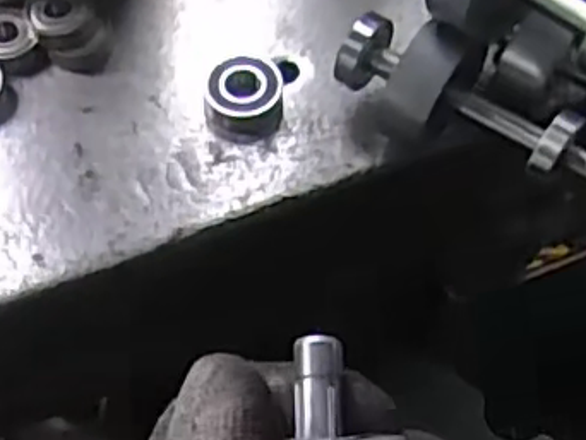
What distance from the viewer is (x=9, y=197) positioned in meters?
0.412

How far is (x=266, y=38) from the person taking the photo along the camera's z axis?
461 millimetres

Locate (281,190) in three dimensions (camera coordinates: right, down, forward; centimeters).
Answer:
(-0.5, -1.2, 42.0)

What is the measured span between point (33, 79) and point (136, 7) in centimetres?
6.1

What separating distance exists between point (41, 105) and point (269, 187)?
0.111 m

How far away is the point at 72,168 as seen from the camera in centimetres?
42.0

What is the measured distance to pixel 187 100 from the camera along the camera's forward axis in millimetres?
442

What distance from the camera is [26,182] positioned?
41.6 cm

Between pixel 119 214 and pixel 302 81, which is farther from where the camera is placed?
pixel 302 81

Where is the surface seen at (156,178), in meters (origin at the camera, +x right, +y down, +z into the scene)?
(-0.058, -0.017, 0.417)

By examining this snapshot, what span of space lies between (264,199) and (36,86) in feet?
0.392

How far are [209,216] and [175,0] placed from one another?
0.396 ft

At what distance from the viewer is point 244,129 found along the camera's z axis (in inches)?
17.14

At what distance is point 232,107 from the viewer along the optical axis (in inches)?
17.00

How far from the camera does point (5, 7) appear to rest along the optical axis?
455 mm

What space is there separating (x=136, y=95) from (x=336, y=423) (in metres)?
0.248

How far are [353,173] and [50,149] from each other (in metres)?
0.132

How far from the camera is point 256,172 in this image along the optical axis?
0.424 metres

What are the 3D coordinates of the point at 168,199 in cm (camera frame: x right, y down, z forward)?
(-5.2, -0.9, 41.2)
